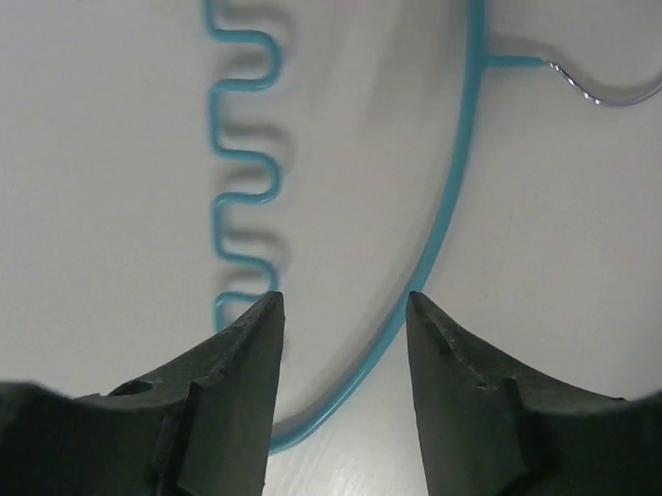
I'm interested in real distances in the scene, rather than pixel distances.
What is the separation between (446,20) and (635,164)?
0.100 metres

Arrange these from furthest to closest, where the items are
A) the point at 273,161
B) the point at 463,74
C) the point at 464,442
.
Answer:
1. the point at 273,161
2. the point at 463,74
3. the point at 464,442

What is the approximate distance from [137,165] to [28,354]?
0.129 m

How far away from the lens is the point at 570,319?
0.205m

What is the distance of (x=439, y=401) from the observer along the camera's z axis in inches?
3.67

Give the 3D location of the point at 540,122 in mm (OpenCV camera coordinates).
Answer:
(88, -53, 183)

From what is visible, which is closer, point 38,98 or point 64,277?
point 38,98

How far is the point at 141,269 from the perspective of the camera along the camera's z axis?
22.7 cm

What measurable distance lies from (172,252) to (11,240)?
85 millimetres

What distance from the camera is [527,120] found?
0.183 meters

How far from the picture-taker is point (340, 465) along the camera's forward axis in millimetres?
245

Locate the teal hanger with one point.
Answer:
[472,93]

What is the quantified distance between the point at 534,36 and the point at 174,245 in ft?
0.605

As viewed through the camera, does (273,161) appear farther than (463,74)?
Yes

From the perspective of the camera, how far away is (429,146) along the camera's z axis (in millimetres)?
191

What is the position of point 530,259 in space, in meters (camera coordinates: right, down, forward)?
(0.091, 0.005, 0.199)

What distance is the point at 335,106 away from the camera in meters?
0.192

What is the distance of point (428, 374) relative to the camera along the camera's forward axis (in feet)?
0.338
